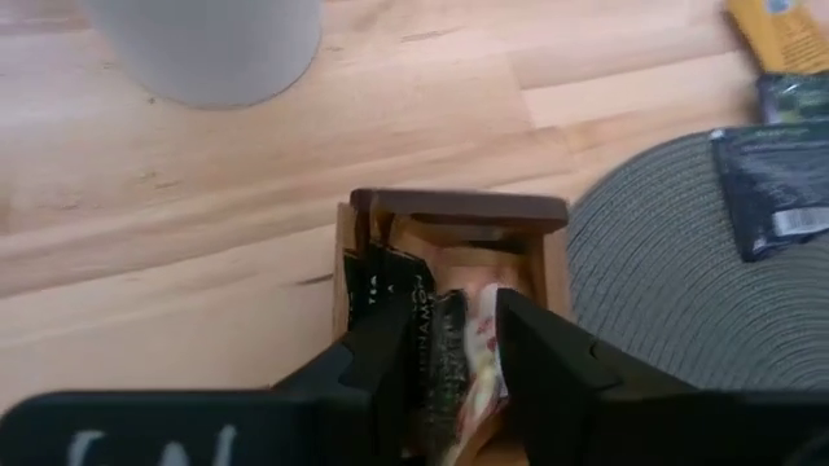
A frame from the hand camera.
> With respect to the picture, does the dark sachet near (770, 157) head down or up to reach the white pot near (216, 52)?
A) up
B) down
A
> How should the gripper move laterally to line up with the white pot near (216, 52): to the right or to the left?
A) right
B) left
B
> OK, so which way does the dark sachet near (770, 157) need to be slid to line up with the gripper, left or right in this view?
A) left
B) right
A
